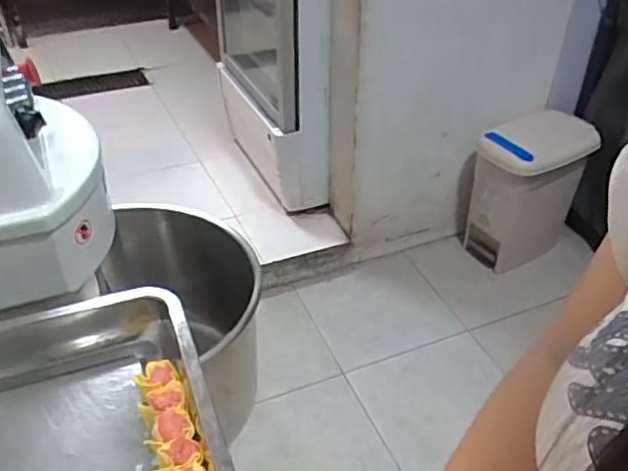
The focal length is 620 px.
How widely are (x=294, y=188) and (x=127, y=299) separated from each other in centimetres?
125.7

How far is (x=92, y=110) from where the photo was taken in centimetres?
264.0

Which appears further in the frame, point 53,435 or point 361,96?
point 361,96

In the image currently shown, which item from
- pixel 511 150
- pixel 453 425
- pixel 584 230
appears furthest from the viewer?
pixel 584 230

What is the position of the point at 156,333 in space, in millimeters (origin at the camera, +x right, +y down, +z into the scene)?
(-166, 103, 656)

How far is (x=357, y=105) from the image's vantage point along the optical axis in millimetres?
1587

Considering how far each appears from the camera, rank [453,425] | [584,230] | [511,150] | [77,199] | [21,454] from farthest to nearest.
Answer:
1. [584,230]
2. [511,150]
3. [453,425]
4. [77,199]
5. [21,454]

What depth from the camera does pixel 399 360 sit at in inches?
64.53

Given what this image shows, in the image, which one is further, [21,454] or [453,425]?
[453,425]

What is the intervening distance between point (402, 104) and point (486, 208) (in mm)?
427

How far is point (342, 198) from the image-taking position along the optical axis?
1800mm

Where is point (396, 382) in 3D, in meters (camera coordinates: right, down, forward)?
(0.213, 0.381, 1.594)

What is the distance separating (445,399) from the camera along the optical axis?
1543mm

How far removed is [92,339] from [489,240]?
1441mm

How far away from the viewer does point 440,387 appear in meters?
1.57

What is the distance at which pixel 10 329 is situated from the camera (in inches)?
24.44

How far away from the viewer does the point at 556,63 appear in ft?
5.55

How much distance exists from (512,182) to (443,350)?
0.50 meters

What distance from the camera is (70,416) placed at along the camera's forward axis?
1.959ft

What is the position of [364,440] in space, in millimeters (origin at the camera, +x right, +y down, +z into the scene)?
(120, 490, 1472)

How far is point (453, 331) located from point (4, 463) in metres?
1.32

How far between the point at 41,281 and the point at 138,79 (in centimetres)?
221.8

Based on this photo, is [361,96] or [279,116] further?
[279,116]
